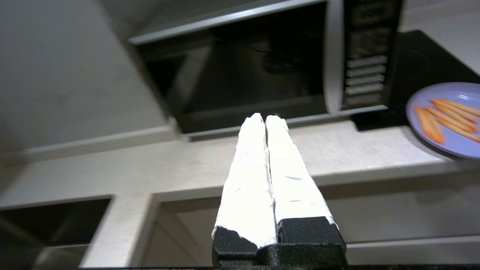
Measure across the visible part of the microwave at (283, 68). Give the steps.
Actual span ≈ 50.8 cm
Edge pixels: (144, 68), (393, 68)
Span in pixels = 393 - 144 = 249 px
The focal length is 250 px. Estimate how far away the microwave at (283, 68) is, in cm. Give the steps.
Distance from the camera = focal length * actual span / span in pixels = 250 * 50.8 / 249 = 51.0 cm
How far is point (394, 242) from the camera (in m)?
0.672
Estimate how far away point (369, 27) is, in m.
0.421
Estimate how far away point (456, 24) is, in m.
0.745
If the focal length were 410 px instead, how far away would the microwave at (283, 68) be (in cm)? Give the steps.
Distance from the camera = focal length * actual span / span in pixels = 410 * 50.8 / 249 = 83.6 cm
